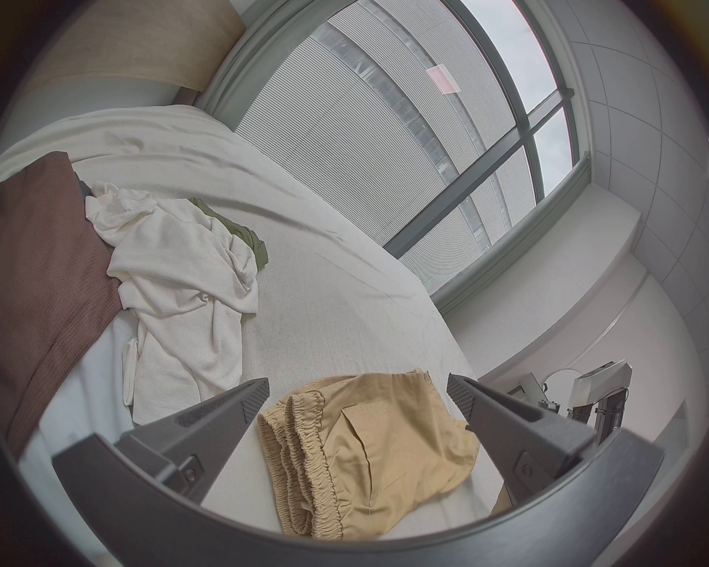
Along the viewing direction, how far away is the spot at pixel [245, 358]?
I'd say 19 centimetres.
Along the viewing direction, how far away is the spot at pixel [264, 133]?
I'd say 81 centimetres.
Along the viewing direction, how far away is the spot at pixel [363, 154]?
I'd say 102 centimetres.
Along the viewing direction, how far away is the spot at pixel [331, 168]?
I'd say 103 centimetres.
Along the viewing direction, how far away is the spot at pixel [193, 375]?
I'd say 12 centimetres.
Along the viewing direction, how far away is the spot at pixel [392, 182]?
I'd say 118 centimetres.
